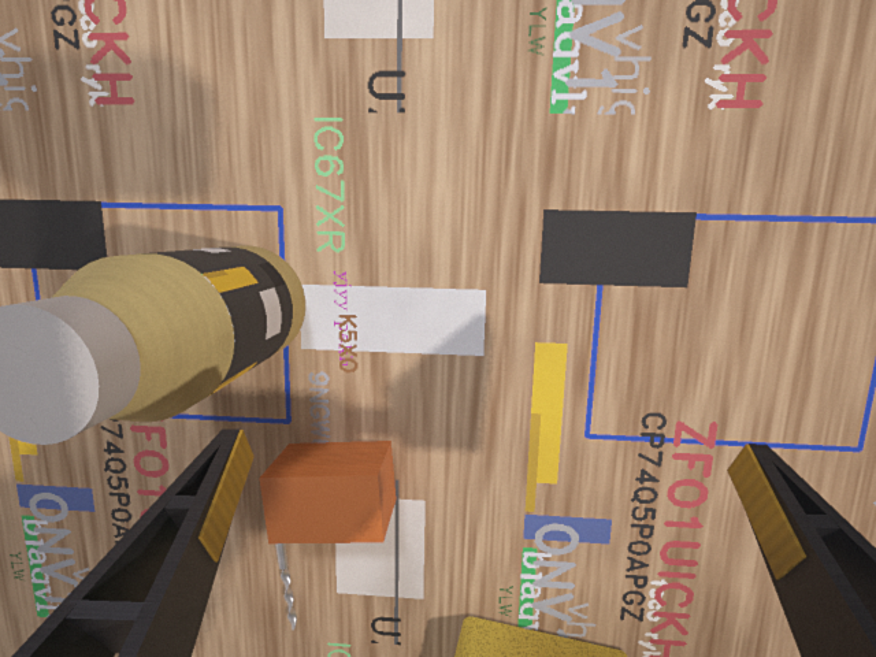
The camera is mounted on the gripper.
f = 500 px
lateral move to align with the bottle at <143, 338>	left: 8 centimetres
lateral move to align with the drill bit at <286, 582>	left: 8 centimetres
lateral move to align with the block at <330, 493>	left: 5 centimetres
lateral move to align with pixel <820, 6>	right: 12 centimetres
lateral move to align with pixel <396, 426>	left: 3 centimetres
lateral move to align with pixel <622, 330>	right: 6 centimetres
